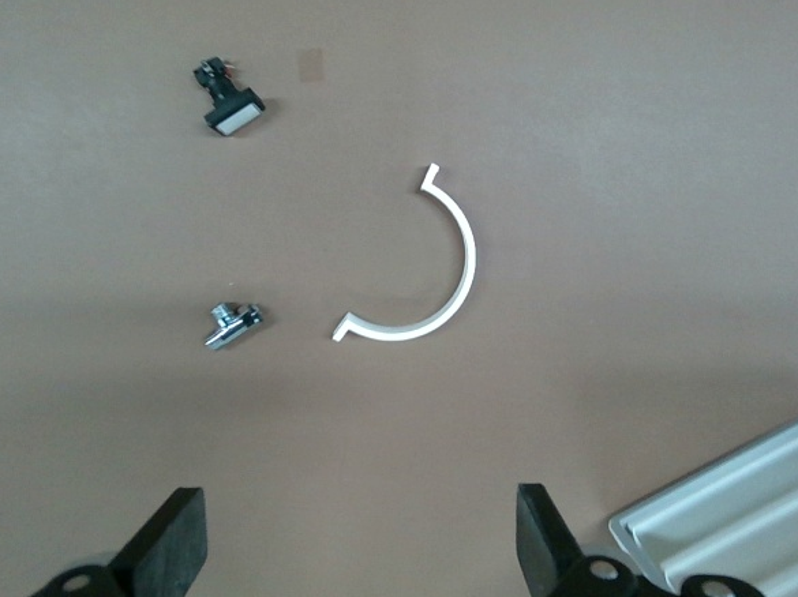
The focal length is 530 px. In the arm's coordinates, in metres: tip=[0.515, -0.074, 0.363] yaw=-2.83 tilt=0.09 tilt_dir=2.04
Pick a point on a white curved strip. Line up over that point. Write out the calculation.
White curved strip: pixel (352, 325)
Where the gripper would land: (381, 293)
Gap right in the image: about -0.029 m
Gap up in the image: about -0.027 m
Image right, in the arm's axes = (cos(yaw), sin(yaw)) = (cos(-2.83), sin(-2.83)) = (-0.952, -0.307)
Image up, in the arm's axes = (-sin(yaw), cos(yaw)) = (0.307, -0.952)
Move = gap right * image right + gap up * image up = -0.029 * (-0.952, -0.307) + (-0.027) * (0.307, -0.952) = (0.019, 0.035) m
New position = tip + move = (0.515, -0.074) + (0.019, 0.035) = (0.534, -0.039) m
Distance to move = sqrt(0.019^2 + 0.035^2) = 0.040 m
Already lined up (within 0.02 m)? 0.040 >= 0.02, so no
